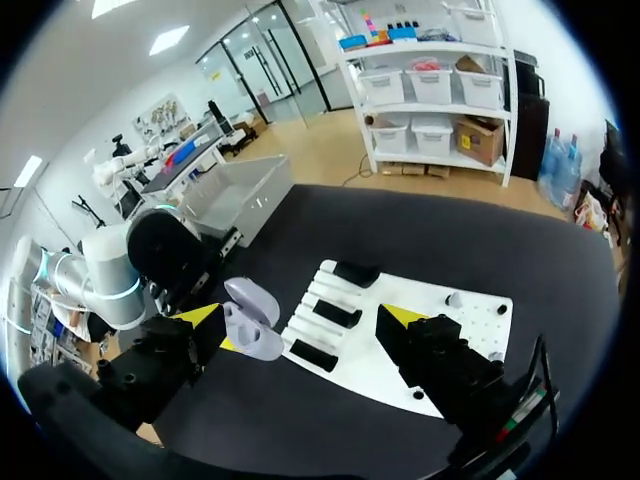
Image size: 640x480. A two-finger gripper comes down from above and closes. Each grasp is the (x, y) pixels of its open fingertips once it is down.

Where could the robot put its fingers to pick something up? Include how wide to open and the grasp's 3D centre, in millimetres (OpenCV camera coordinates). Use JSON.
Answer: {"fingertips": [[333, 332], [346, 303]], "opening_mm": 42, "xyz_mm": [41, 108, 252]}

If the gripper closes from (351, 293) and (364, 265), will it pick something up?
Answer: Yes

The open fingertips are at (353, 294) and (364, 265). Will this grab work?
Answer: Yes

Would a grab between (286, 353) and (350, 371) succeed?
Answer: Yes

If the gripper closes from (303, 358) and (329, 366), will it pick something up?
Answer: No

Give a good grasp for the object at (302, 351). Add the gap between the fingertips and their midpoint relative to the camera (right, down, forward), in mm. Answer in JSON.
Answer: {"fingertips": [[310, 371], [326, 343]], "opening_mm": 42, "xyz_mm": [13, 152, 226]}

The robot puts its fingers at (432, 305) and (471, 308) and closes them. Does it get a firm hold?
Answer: Yes

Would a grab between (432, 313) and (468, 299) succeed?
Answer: Yes

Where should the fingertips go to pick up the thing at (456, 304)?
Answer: [[439, 299], [464, 315]]

